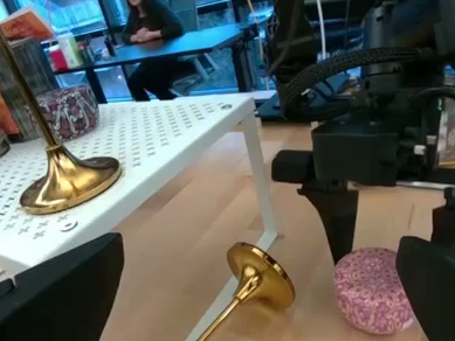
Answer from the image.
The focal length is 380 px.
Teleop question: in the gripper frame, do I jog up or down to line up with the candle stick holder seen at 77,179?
Move down.
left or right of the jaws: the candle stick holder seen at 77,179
Left, that's it.
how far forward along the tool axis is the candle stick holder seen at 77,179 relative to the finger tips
About 5.1 in.
